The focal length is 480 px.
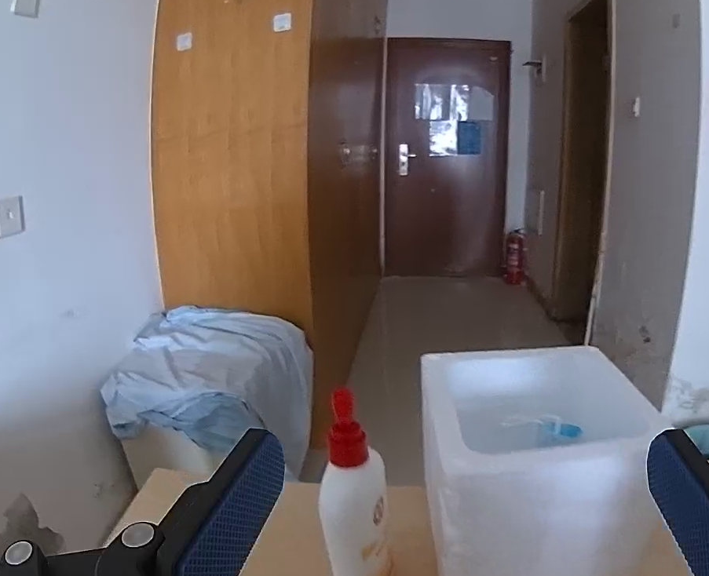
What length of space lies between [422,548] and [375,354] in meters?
2.244

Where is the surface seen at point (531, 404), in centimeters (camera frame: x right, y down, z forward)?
(16.3, 11.1, 42.2)

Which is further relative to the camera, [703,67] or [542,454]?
[703,67]

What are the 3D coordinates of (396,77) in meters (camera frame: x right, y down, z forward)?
(0.279, -1.729, 3.706)

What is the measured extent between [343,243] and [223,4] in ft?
3.985

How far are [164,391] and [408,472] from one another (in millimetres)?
897

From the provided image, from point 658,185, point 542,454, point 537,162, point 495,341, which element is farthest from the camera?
point 537,162

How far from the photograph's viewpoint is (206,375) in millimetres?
1297

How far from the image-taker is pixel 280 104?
1.478 m

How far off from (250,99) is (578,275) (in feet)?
7.358

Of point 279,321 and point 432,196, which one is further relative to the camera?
point 432,196

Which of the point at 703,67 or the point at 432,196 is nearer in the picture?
the point at 703,67

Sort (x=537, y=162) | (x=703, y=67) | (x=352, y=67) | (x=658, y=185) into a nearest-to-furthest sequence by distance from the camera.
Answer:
(x=703, y=67), (x=658, y=185), (x=352, y=67), (x=537, y=162)

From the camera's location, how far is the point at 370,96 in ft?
9.745

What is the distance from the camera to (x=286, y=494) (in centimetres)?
49.6

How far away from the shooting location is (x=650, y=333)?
5.233 ft

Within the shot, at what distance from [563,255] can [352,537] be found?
2.843m

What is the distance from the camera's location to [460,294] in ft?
11.777

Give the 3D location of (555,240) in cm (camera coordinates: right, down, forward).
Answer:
(128.1, -31.3, 290.5)

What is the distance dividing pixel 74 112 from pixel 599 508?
1447mm

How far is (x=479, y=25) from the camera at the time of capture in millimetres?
3488

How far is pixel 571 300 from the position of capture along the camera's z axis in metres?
2.848

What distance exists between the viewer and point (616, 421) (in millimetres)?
339
